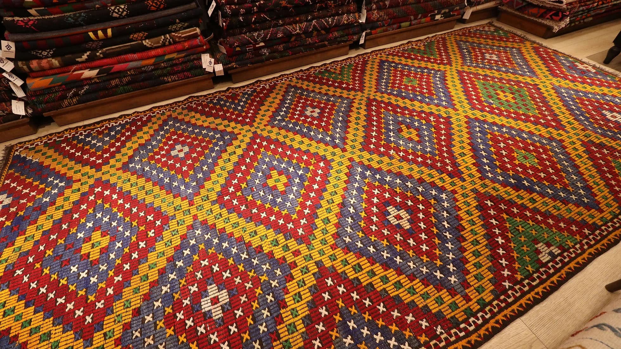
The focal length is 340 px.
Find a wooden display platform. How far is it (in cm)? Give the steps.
Position in the image: (130, 100)
Edge pixels: (45, 115), (211, 81)
Apparent span = √((211 - 45)² + (115 - 81)²) = 169 px
Actual span ≈ 75.0 cm
Distance from the camera = focal length × actual span / apparent span = 340 × 75.0 / 169 = 150.9 cm
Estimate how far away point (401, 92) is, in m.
1.595
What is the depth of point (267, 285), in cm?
97.0
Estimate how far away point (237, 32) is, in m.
1.537
